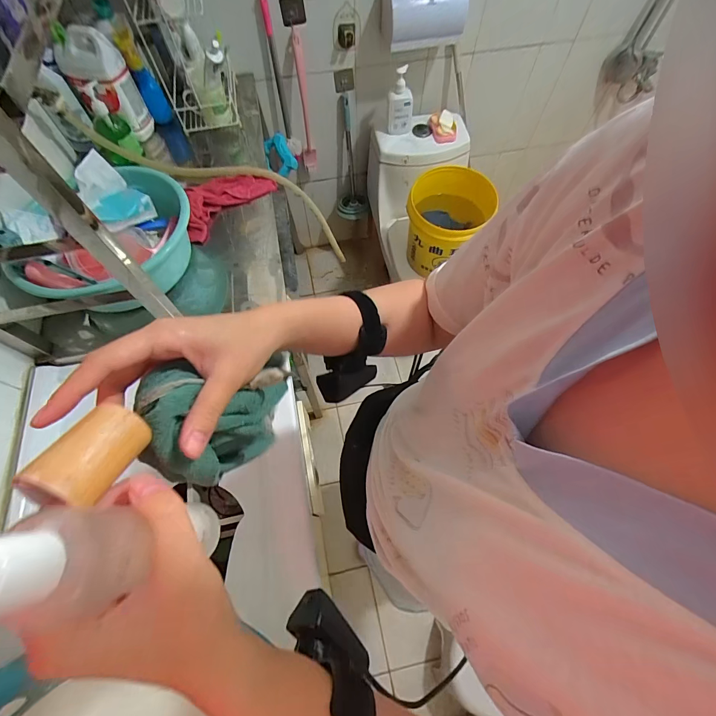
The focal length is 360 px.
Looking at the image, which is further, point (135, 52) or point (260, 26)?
point (260, 26)

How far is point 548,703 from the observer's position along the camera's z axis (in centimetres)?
16.3

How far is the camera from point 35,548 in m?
0.125

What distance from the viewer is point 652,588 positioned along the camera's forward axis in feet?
0.480

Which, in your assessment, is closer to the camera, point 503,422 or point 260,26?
point 503,422

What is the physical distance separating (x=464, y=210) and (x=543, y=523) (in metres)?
1.199

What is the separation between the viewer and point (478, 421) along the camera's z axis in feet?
0.929

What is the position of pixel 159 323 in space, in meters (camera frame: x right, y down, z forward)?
(-0.129, -0.023, 0.231)

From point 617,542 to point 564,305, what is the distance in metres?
0.130

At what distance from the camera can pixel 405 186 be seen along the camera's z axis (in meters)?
1.356

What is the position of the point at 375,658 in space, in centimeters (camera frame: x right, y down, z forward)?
(5.7, 96.4, 114.4)

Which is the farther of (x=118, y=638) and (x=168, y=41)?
(x=168, y=41)

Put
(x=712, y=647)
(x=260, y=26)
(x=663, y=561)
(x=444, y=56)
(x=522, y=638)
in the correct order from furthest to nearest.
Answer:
(x=444, y=56), (x=260, y=26), (x=522, y=638), (x=663, y=561), (x=712, y=647)

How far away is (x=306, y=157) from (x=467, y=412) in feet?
4.664

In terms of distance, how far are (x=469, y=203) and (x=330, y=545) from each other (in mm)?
1282

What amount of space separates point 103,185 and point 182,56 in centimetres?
47.2

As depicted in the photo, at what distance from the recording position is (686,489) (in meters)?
0.151

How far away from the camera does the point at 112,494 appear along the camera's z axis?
190 millimetres

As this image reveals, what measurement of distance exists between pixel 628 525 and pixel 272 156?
1.302 metres

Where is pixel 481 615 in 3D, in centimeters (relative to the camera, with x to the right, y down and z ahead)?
(7.1, 14.8, 20.5)

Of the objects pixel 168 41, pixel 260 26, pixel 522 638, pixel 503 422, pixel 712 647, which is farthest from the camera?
pixel 260 26

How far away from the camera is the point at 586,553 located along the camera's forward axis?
17.2 cm

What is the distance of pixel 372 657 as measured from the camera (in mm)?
1131
